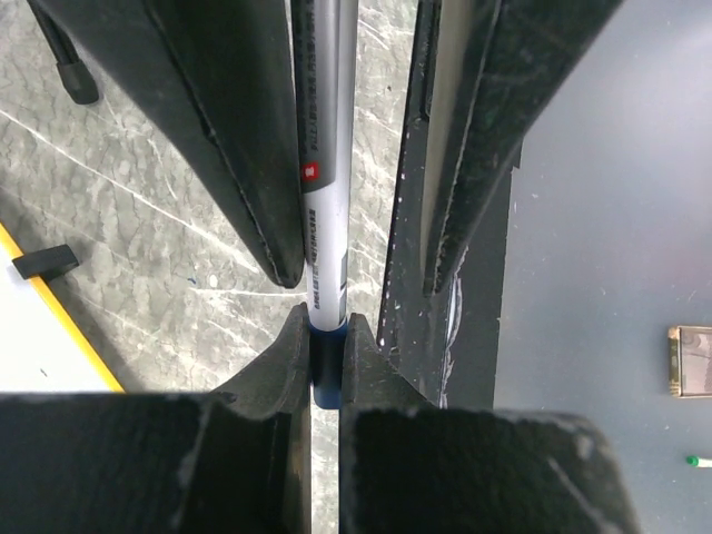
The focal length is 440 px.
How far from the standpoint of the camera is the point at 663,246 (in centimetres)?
49.0

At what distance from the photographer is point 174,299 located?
30.4 centimetres

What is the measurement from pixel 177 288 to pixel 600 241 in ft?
1.351

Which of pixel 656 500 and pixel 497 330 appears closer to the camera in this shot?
pixel 497 330

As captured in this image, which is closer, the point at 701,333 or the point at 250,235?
the point at 250,235

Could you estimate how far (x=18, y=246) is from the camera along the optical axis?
27.3 cm

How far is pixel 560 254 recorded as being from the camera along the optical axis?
0.432m

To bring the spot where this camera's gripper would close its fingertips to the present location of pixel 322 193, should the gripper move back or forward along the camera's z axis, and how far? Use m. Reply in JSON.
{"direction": "back", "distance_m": 0.063}

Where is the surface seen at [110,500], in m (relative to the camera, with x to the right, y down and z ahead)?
(-0.017, 0.016, 0.030)

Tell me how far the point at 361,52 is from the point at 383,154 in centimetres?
8.9

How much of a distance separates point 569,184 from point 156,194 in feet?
1.268

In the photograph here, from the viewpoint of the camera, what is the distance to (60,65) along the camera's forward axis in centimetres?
26.8

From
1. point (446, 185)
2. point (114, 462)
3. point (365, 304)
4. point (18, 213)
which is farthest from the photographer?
point (365, 304)

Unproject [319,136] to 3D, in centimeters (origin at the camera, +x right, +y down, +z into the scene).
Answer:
(-0.6, -2.4, 7.8)

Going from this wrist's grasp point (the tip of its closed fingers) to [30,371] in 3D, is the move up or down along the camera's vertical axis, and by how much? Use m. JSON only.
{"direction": "down", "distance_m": 0.038}

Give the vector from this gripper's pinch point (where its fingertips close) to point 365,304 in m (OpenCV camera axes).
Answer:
(0.015, 0.010, 0.207)

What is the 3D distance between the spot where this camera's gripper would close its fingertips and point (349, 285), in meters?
0.203

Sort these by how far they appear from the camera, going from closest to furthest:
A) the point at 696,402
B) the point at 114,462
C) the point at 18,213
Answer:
1. the point at 114,462
2. the point at 18,213
3. the point at 696,402

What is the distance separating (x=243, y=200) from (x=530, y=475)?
0.056m

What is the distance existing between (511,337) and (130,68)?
40.1cm

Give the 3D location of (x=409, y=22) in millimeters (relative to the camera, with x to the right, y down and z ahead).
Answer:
(50, -224, 392)

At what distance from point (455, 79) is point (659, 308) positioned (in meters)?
0.543

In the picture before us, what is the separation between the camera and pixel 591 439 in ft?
0.109

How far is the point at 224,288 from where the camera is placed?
12.49 inches

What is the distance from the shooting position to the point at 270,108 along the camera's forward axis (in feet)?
0.237

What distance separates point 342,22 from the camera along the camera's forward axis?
0.217ft

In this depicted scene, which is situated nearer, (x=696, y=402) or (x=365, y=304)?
(x=365, y=304)
